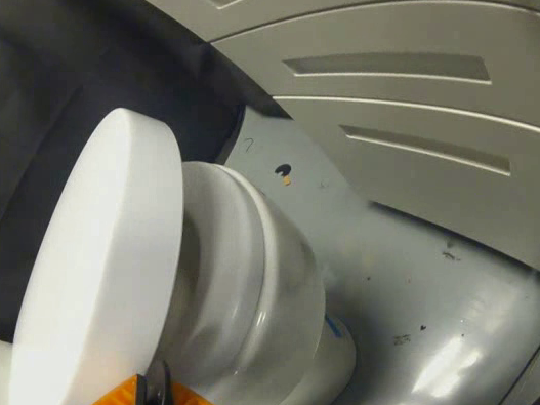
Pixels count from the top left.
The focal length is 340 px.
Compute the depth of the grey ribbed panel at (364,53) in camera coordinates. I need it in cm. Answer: 25.3
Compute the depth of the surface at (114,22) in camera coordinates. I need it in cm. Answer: 90.7
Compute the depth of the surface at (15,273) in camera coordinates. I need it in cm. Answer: 81.5
